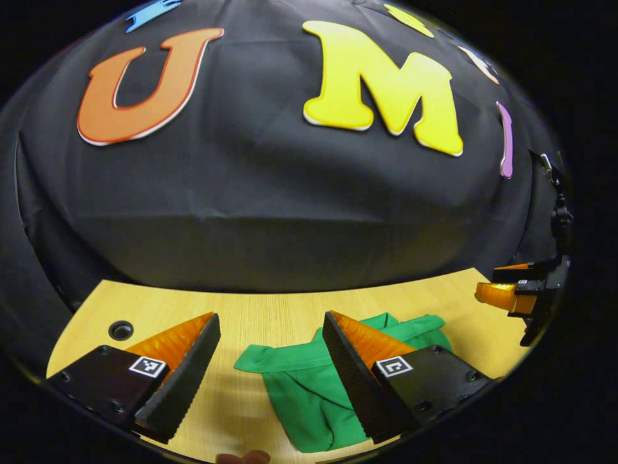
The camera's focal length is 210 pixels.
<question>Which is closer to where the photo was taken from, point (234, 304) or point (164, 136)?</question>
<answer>point (164, 136)</answer>
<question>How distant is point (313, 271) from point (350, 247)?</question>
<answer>8.1 centimeters</answer>
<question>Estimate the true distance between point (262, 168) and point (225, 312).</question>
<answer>27.1 centimeters</answer>
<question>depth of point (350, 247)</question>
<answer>35.2 centimeters</answer>
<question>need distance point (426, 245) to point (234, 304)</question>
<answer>40.8 centimeters</answer>
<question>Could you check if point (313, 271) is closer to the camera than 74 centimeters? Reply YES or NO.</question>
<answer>YES</answer>
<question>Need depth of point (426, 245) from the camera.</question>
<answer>39.5 centimeters</answer>
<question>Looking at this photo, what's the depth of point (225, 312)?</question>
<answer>30.6 centimeters</answer>
